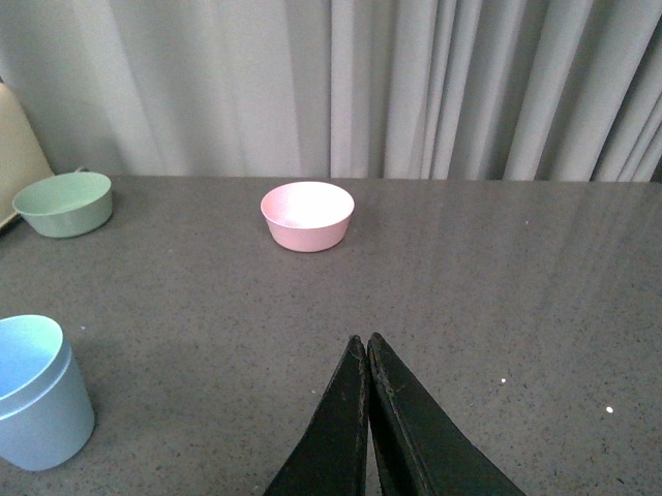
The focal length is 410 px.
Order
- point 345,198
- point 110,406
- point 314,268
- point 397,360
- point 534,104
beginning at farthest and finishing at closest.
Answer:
point 534,104 → point 345,198 → point 314,268 → point 110,406 → point 397,360

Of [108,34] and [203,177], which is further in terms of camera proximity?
[203,177]

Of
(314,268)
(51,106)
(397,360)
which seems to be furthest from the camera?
(51,106)

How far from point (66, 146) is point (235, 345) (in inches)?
21.93

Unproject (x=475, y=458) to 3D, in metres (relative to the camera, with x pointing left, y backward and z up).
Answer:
(-0.022, -0.062, -0.031)

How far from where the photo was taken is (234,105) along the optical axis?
2.157 ft

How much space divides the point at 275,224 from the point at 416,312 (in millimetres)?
204

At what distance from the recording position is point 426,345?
0.405 meters

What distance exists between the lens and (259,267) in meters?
0.512

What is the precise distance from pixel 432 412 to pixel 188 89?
27.13 inches

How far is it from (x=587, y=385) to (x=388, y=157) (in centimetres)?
45.0

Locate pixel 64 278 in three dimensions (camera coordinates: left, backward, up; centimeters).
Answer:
(31.8, -48.8, -3.1)

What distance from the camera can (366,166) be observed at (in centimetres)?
71.5

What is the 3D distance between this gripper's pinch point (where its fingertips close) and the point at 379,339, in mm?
6

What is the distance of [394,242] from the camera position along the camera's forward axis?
55.9cm

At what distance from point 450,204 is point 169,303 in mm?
443

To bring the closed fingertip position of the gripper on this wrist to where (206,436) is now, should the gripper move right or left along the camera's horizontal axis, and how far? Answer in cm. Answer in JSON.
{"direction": "left", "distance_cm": 10.6}

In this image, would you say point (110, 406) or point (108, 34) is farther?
point (108, 34)

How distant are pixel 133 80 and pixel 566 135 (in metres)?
0.689

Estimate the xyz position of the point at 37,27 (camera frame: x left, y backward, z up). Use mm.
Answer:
(430, -598, 331)

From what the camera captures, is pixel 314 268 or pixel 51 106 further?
pixel 51 106

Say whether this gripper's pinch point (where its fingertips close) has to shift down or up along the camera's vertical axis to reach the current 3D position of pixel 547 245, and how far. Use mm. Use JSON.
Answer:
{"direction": "up", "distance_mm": 33}

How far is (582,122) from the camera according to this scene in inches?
24.98

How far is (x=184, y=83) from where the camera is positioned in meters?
0.643

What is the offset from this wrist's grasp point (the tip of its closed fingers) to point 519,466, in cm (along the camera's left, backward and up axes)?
(-13.3, -20.5, -13.8)

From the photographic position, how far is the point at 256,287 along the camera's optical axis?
47.7 centimetres

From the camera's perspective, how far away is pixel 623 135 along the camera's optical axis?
63.7 cm
